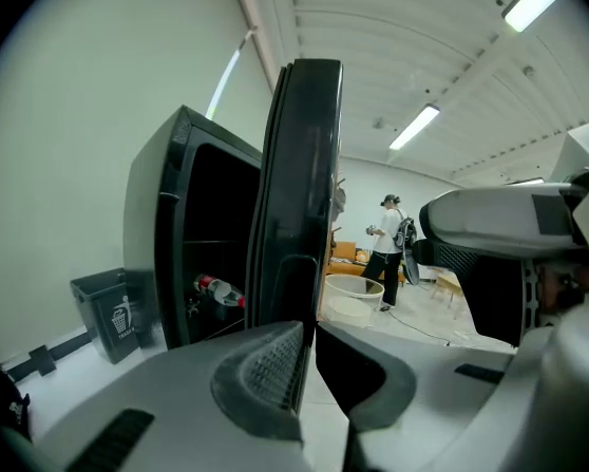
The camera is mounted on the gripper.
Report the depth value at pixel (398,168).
3301 mm
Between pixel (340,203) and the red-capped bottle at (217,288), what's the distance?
1015 mm
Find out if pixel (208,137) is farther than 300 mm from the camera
No
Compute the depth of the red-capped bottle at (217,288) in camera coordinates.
444 mm
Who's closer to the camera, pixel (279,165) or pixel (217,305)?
Pixel (279,165)
